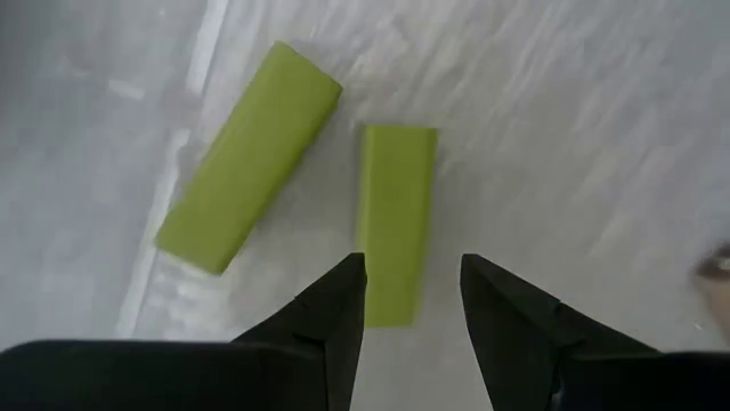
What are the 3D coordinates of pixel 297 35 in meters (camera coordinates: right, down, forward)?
(-0.024, -0.058, 0.122)

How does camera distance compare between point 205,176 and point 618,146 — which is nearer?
point 205,176

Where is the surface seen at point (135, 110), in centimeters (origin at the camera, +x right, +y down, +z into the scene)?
(-7.6, -3.3, 12.0)

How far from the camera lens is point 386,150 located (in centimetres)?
12.1

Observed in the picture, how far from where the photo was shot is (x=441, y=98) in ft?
0.45

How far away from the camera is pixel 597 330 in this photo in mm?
62

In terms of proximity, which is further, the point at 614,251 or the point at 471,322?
the point at 614,251

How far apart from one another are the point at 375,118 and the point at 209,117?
57mm

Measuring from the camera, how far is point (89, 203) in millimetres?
125

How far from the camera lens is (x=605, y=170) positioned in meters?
0.16

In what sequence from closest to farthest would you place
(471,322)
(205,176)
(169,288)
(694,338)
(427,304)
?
(471,322) → (205,176) → (169,288) → (427,304) → (694,338)

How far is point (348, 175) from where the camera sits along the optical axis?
0.451 feet

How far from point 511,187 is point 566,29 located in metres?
0.06

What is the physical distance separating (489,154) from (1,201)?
0.17 metres

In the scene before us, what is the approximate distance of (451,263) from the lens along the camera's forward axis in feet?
0.51

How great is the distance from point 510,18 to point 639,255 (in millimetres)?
124

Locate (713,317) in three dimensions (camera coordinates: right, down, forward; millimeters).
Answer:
(179, 56, 190)

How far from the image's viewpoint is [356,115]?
5.21 inches

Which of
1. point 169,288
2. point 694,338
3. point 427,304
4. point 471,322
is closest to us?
point 471,322

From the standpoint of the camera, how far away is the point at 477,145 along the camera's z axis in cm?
14.3

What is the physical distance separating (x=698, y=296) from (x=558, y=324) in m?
0.18

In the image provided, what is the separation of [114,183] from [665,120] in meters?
0.22
